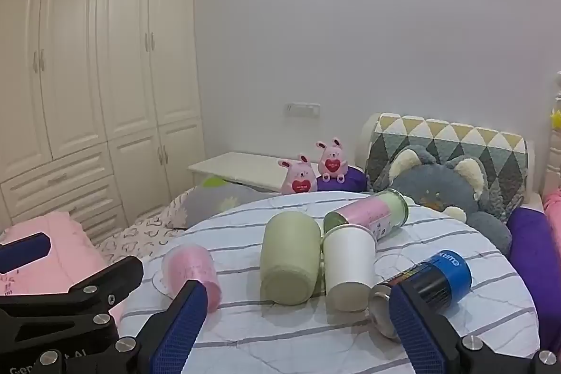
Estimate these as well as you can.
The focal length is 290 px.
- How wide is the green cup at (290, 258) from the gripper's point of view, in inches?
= 2.8
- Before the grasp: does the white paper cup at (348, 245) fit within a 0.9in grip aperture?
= No.
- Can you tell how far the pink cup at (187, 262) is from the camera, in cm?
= 32.2
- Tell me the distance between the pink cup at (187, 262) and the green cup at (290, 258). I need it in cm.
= 12.1
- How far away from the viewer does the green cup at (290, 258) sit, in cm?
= 32.7
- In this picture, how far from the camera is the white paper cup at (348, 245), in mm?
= 340
